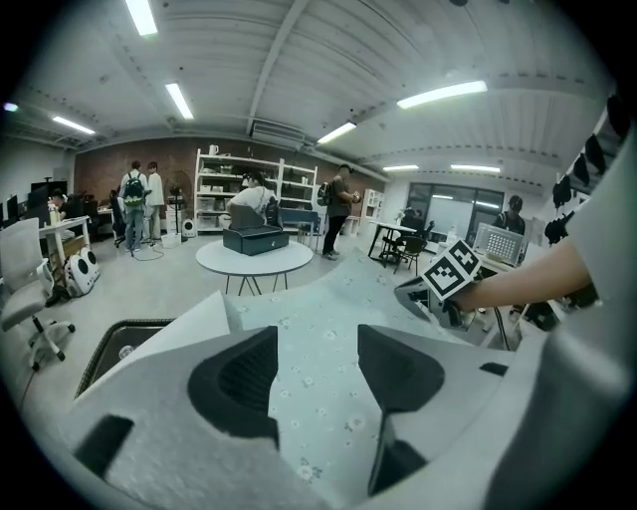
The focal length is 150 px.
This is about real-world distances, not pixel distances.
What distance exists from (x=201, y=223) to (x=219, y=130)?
2.475 meters

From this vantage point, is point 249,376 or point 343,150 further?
point 343,150

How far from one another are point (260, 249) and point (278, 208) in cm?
132.0

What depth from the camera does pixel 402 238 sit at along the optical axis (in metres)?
2.262

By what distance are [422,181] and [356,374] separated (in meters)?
6.464

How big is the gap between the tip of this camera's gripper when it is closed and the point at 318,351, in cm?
15.3

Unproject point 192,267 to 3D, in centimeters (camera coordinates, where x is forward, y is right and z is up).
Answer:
(164.2, -166.0, -18.9)

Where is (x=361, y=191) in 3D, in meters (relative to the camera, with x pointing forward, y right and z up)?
(5.391, 1.665, 2.354)

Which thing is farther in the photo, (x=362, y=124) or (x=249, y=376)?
(x=362, y=124)

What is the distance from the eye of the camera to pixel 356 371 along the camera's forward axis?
0.189 meters

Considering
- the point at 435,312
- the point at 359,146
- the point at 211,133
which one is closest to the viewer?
the point at 435,312

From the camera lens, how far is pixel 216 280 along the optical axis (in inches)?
58.98

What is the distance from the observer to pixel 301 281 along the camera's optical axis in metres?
1.822

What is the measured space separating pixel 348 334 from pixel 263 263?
1.181 ft

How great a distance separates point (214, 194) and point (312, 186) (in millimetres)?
2504

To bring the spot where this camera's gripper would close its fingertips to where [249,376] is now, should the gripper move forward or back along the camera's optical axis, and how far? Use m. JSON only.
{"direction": "back", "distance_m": 0.050}

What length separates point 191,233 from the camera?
2.807m

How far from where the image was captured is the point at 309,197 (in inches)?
168.71

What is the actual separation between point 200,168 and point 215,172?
1.528 ft

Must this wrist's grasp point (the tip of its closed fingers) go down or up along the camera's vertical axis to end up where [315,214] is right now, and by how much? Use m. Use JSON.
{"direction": "up", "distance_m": 0.761}

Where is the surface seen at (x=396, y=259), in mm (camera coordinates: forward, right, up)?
(3020, 1689, -137)

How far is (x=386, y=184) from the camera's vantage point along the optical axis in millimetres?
5784

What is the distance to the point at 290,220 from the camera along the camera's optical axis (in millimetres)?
2482

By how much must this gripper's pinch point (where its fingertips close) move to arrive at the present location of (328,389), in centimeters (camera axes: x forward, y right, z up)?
(4.9, 0.6, -12.9)

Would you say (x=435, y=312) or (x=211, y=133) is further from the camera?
(x=211, y=133)

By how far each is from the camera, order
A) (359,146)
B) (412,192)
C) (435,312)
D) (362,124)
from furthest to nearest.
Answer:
(412,192)
(359,146)
(362,124)
(435,312)

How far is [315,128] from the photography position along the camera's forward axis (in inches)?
122.66
